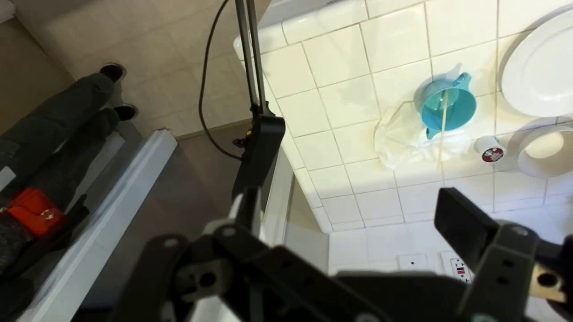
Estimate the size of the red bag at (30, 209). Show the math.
Actual span ≈ 17.0 cm
Edges: (17, 196), (49, 228)
Apparent span = √((49 − 17)² + (228 − 196)²) = 45 px
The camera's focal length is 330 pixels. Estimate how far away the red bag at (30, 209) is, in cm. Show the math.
Distance from the camera = focal length × actual span ÷ apparent span = 330 × 17.0 ÷ 45 = 124.7 cm
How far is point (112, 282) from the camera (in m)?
3.717
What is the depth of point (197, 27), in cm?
161.1
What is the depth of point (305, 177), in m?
0.882
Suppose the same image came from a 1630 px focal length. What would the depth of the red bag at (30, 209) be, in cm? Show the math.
Distance from the camera = focal length × actual span ÷ apparent span = 1630 × 17.0 ÷ 45 = 615.8 cm
